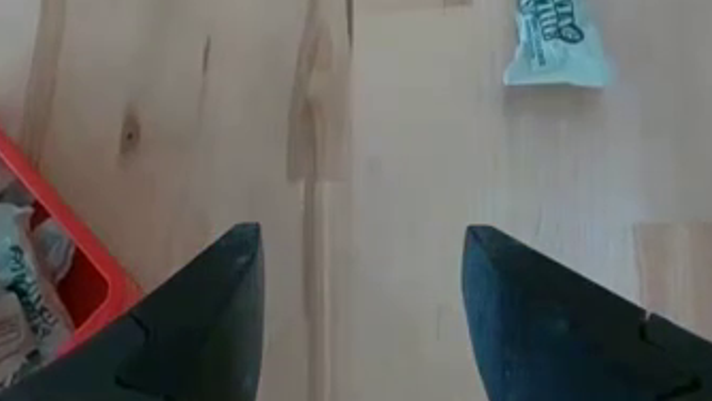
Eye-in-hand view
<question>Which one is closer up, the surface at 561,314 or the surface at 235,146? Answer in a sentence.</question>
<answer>Of the surface at 561,314 and the surface at 235,146, nearest the camera position is the surface at 561,314.</answer>
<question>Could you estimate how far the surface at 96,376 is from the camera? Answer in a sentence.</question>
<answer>From the lens, the surface at 96,376 is about 0.061 metres away.</answer>
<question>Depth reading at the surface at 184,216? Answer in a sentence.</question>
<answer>The surface at 184,216 appears at a camera distance of 0.240 metres.</answer>
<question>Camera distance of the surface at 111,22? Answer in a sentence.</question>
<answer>From the lens, the surface at 111,22 is about 0.264 metres away.</answer>
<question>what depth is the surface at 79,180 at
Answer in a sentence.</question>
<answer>The distance from the camera to the surface at 79,180 comes out to 0.250 metres.</answer>
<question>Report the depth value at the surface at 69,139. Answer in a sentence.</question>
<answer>The picture puts the surface at 69,139 at a depth of 0.254 metres.</answer>
